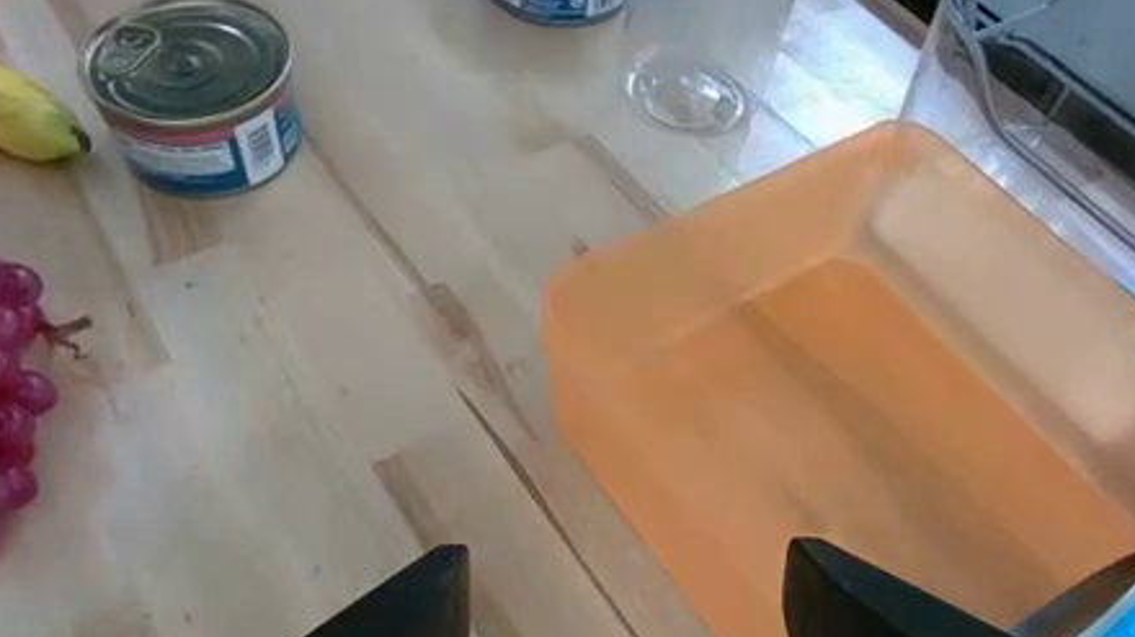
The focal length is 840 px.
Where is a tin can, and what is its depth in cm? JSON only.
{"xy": [189, 55], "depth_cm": 35.2}
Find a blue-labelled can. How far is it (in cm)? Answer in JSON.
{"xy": [1128, 627], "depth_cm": 21.0}
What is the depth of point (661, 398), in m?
0.336
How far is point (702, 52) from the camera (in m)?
0.455
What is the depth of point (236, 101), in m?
0.343
